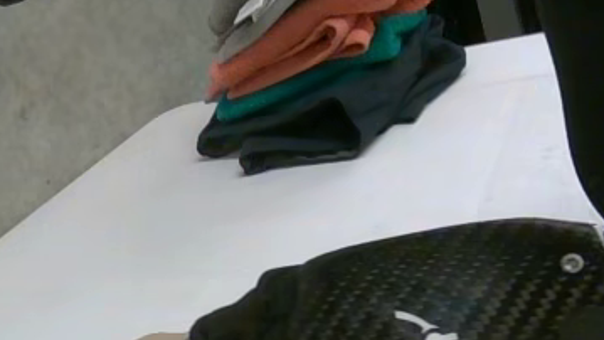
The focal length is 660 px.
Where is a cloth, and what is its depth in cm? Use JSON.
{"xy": [330, 26], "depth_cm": 59.5}
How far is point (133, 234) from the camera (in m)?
0.607
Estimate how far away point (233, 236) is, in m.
0.531
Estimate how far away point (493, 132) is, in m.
0.541
